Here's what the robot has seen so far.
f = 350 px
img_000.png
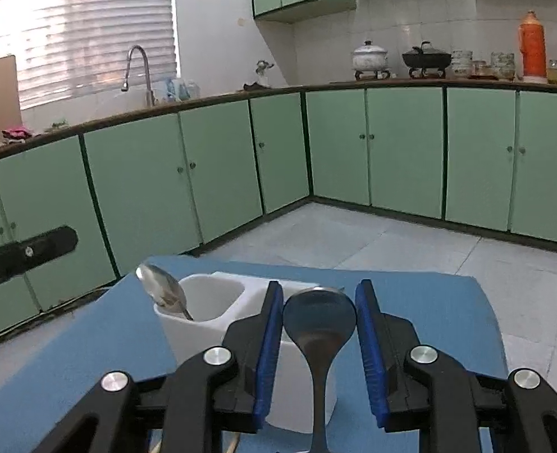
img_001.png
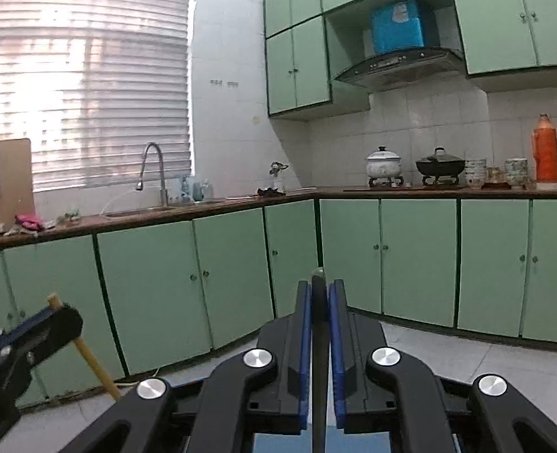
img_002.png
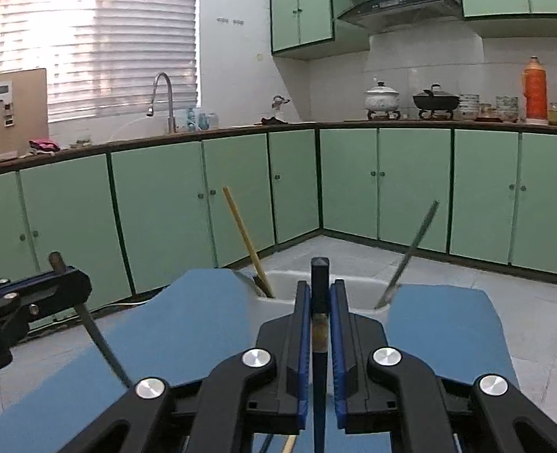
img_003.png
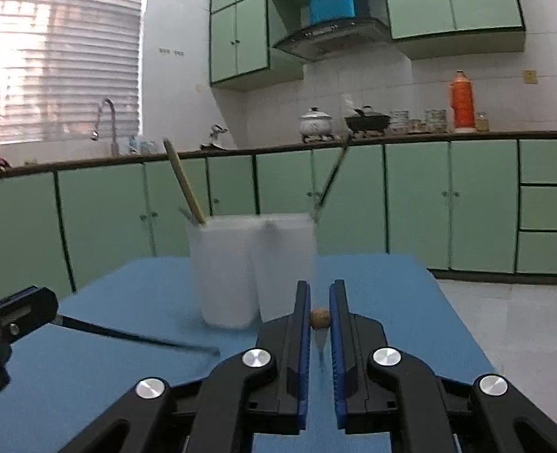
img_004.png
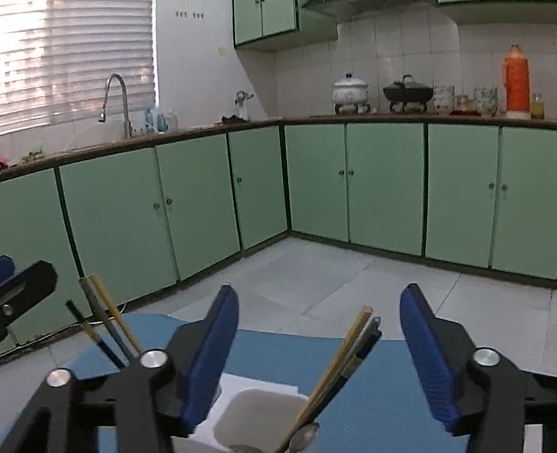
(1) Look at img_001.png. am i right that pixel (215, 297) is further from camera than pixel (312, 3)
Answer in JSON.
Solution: {"answer": false}
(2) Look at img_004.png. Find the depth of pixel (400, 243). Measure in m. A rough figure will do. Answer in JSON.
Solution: {"answer_m": 1.8}
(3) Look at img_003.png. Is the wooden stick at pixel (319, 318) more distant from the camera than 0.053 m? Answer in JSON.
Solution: {"answer": true}
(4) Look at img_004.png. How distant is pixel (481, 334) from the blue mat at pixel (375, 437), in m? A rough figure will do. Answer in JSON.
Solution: {"answer_m": 1.1}
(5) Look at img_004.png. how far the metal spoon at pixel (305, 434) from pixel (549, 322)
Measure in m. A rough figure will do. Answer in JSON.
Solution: {"answer_m": 1.4}
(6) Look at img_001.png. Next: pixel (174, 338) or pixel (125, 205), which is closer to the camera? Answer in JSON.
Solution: {"answer": "pixel (174, 338)"}
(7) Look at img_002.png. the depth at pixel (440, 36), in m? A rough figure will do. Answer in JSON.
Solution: {"answer_m": 1.9}
